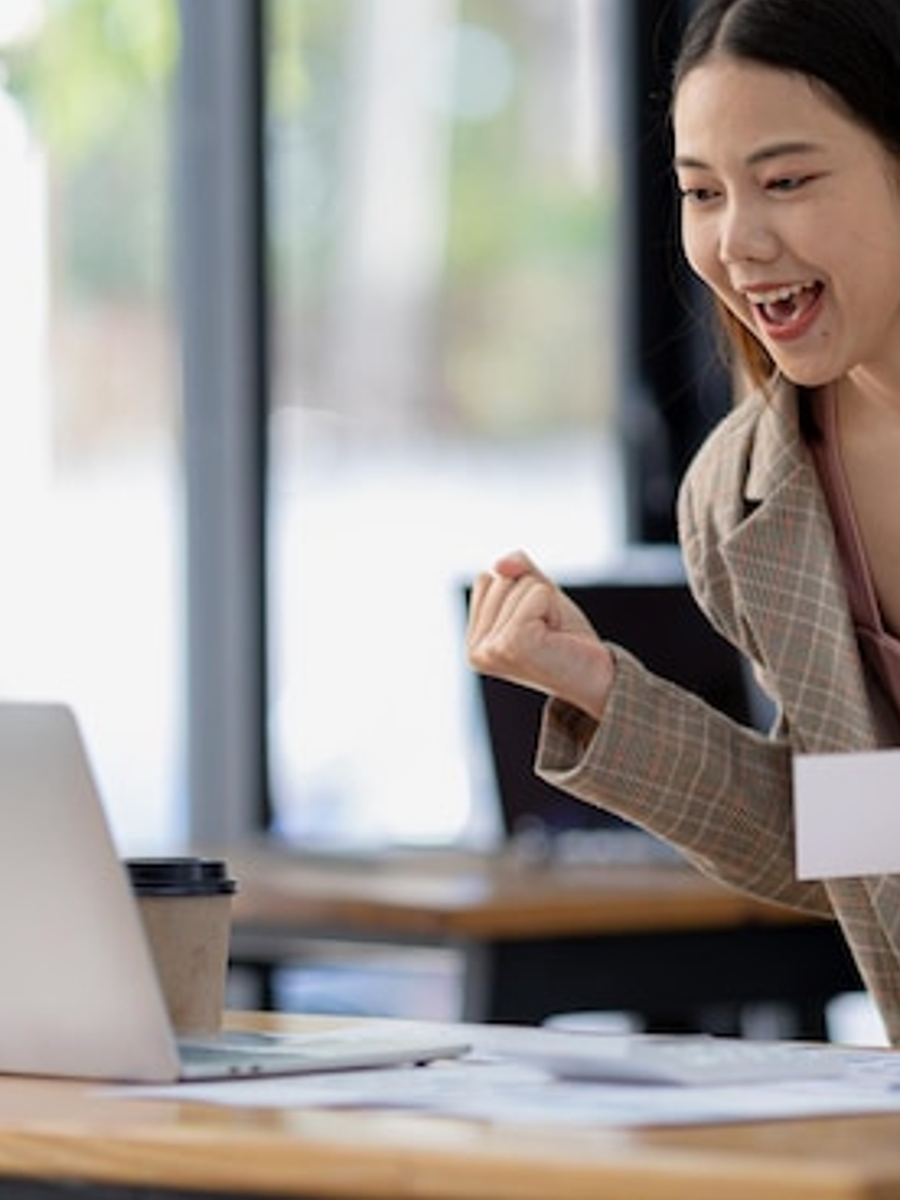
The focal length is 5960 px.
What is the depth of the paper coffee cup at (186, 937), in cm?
320.6
